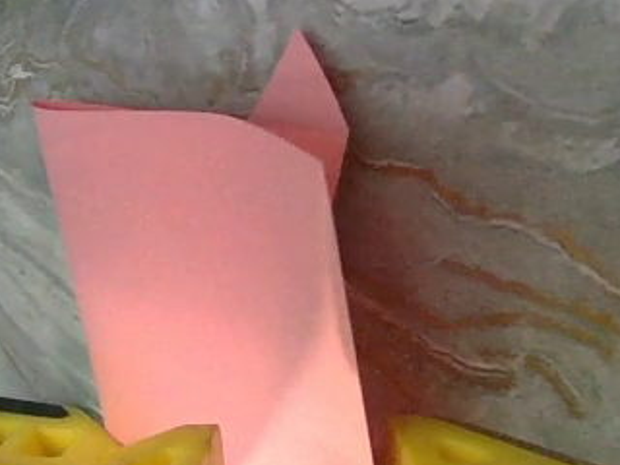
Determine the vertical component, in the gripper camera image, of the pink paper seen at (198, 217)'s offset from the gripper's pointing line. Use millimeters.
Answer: Up by 15 mm.
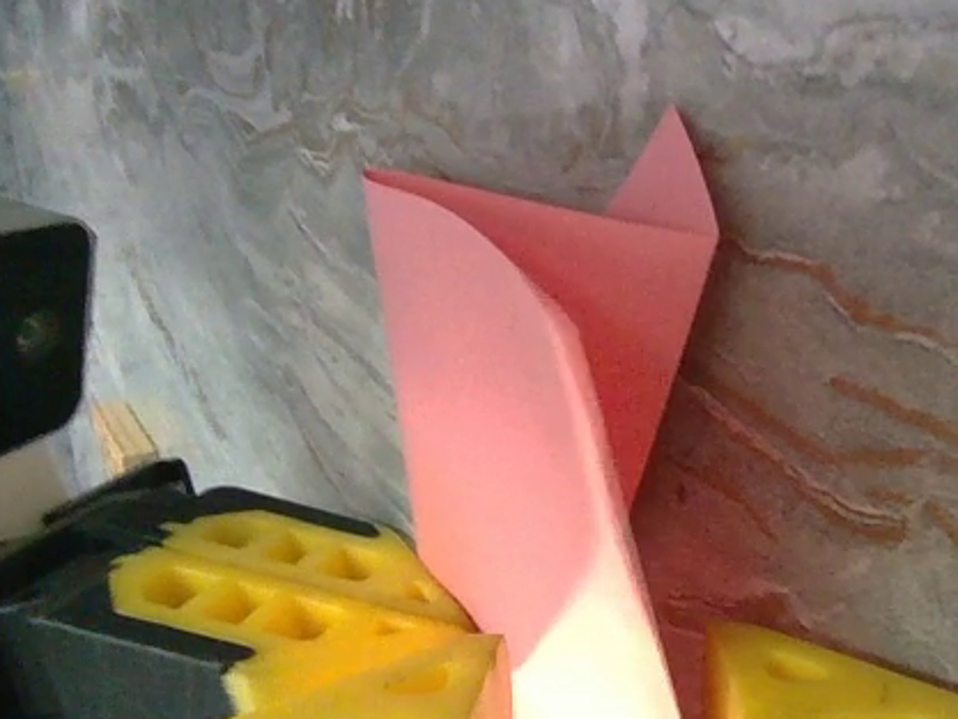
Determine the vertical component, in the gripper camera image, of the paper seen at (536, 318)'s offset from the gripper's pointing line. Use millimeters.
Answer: Up by 23 mm.
